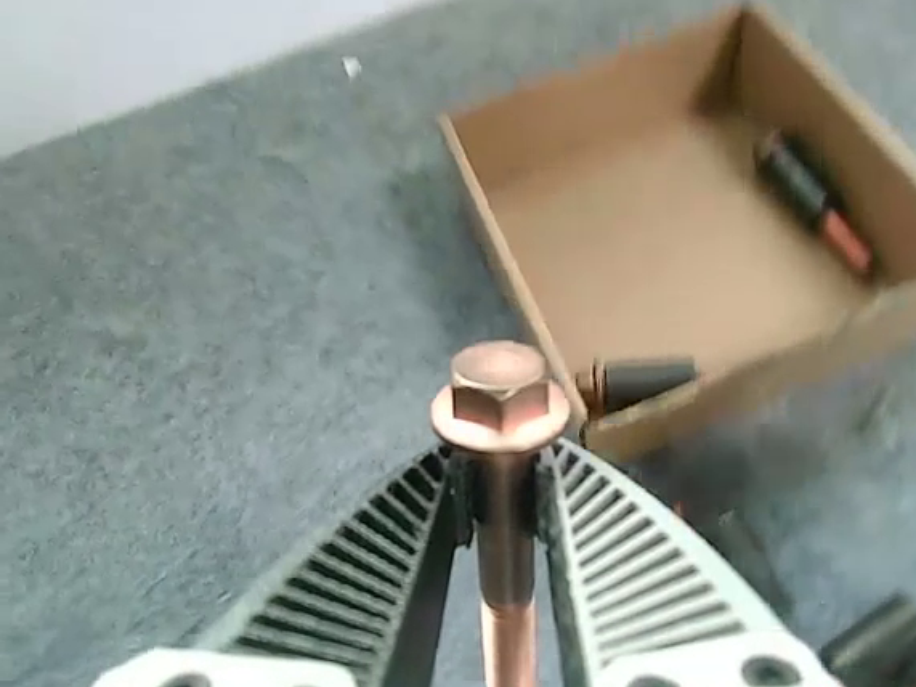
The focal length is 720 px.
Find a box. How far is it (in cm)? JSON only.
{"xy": [636, 241], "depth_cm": 32.3}
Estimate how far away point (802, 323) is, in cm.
29.2
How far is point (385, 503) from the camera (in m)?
0.110
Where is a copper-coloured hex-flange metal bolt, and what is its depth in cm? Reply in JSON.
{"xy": [501, 411], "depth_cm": 10.7}
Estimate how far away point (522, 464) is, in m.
0.115
